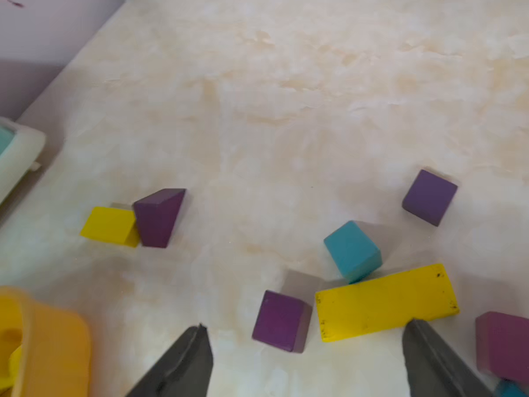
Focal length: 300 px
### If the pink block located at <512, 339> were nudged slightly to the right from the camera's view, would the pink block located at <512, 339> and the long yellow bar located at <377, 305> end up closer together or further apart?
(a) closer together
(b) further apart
b

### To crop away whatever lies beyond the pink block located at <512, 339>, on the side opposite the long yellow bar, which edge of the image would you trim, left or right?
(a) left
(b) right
b

